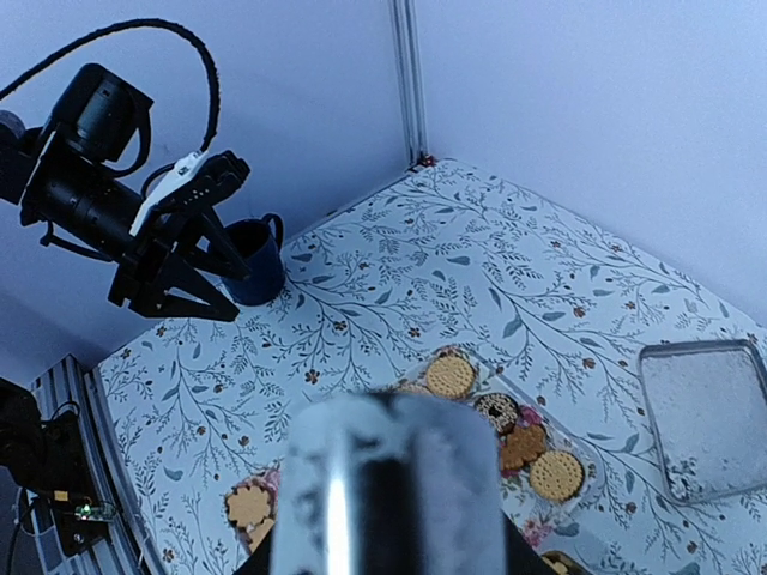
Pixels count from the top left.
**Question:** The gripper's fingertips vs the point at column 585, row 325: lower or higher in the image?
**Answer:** Lower.

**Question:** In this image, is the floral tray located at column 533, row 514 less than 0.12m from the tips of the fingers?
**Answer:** No.

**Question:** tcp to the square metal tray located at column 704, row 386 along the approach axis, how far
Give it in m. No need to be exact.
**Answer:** ~0.20m.

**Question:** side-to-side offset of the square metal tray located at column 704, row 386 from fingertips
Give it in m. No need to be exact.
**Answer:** Right: 0.35m.

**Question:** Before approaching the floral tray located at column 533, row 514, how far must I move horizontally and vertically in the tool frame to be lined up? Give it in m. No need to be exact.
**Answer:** Right: 0.13m, down: 0.22m.

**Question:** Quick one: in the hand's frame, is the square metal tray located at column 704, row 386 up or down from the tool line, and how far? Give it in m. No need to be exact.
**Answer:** Down: 0.16m.

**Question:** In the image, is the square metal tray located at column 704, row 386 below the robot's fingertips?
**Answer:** No.

